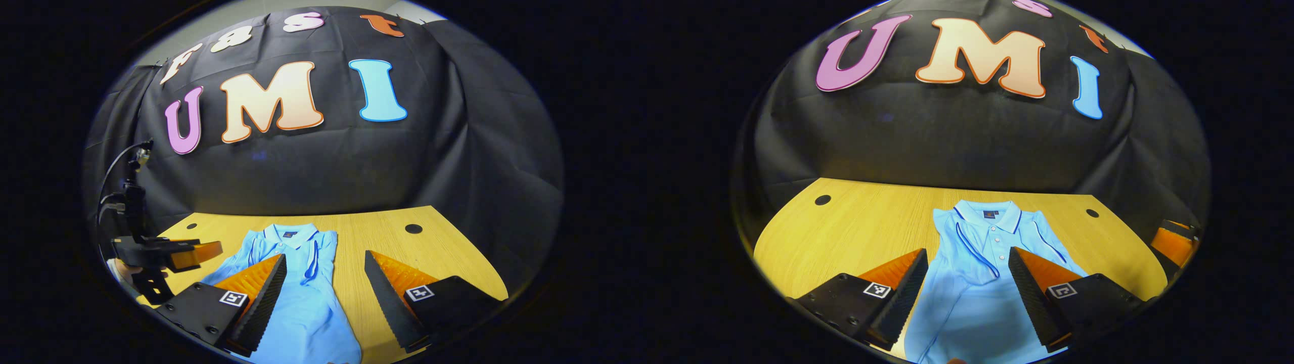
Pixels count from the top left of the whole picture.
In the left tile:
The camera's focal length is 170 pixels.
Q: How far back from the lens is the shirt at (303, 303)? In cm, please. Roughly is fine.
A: The shirt at (303, 303) sits about 22 cm away.
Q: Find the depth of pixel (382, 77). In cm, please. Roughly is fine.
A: The depth is 41 cm.
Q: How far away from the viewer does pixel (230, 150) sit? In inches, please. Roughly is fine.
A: Looks like 19 in.
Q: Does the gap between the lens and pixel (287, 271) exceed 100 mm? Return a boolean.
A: True
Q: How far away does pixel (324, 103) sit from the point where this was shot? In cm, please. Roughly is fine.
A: 45 cm.
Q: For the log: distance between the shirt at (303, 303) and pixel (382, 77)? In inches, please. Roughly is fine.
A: approx 29 in
